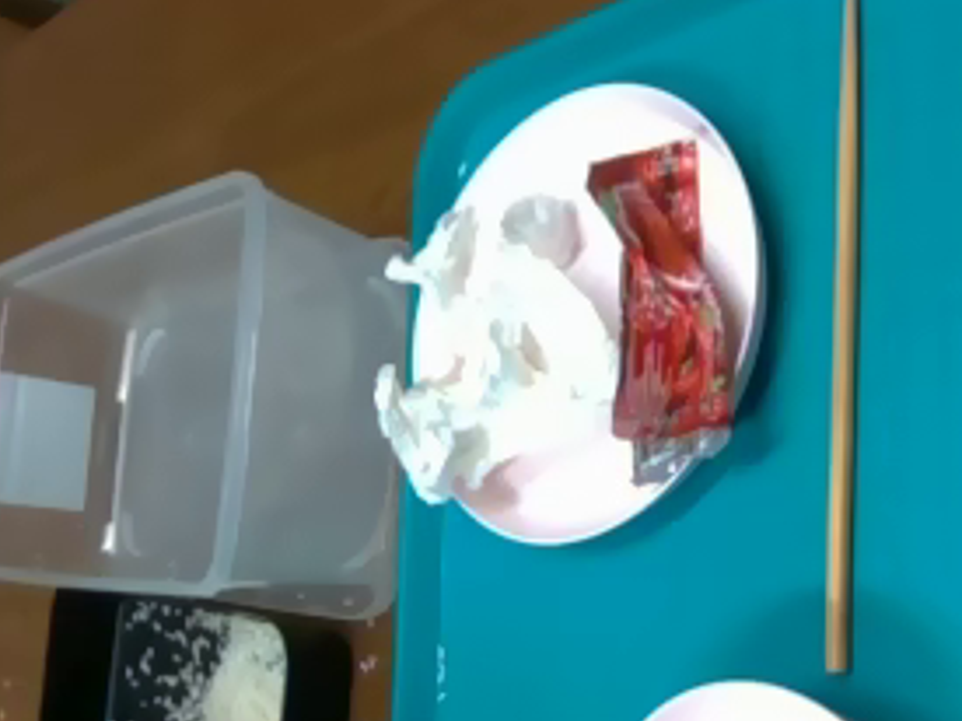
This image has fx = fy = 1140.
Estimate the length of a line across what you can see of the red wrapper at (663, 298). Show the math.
True size: about 12.6 cm
Endpoints: (649, 151), (681, 468)
Size in pixels = sqrt((681 - 649)^2 + (468 - 151)^2) = 319 px
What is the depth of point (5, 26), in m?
1.001
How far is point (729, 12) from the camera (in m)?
0.438
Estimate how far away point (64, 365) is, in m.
0.713
